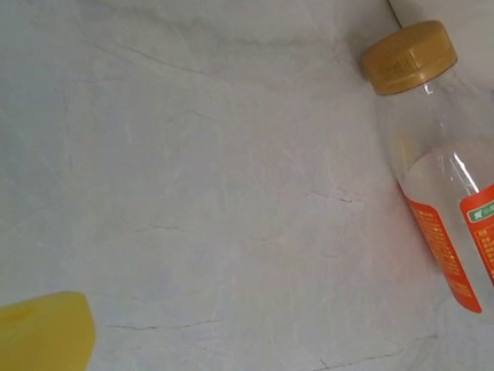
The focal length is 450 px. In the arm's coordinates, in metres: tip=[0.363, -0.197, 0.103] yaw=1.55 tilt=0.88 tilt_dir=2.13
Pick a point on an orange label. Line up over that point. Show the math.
Orange label: pixel (428, 217)
Spot straight below the gripper: (140, 248)
Gap right in the picture ~ 0.135 m
Gap up in the picture ~ -0.004 m
Picture right, in the arm's axes = (cos(yaw), sin(yaw)) = (cos(1.55), sin(1.55)) = (0.021, 1.000)
Picture up, in the arm's axes = (-sin(yaw), cos(yaw)) = (-1.000, 0.021)
Move = gap right * picture right + gap up * picture up = 0.135 * (0.021, 1.000) + (-0.004) * (-1.000, 0.021) = (0.007, 0.135) m
New position = tip + move = (0.363, -0.197) + (0.007, 0.135) = (0.370, -0.062) m
Distance to move = sqrt(0.007**2 + 0.135**2) = 0.135 m
Lined up before the move (within 0.02 m)? 0.135 >= 0.02, so no
